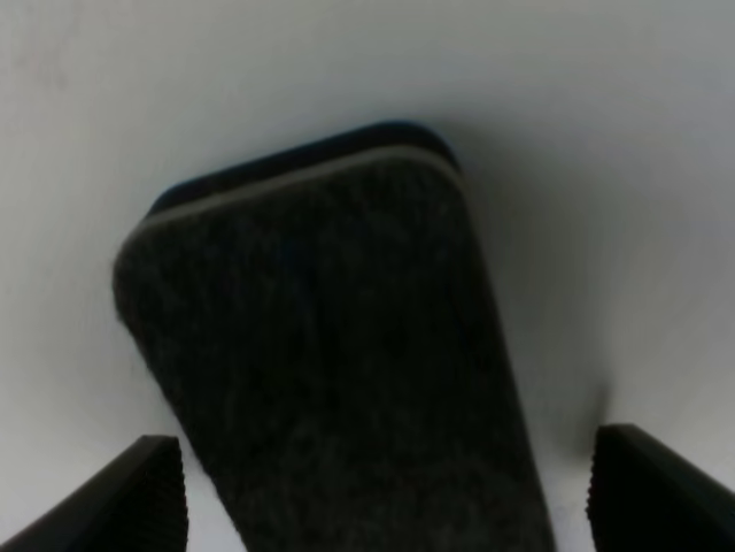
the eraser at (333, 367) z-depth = 95 mm
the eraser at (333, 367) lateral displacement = left by 9 mm
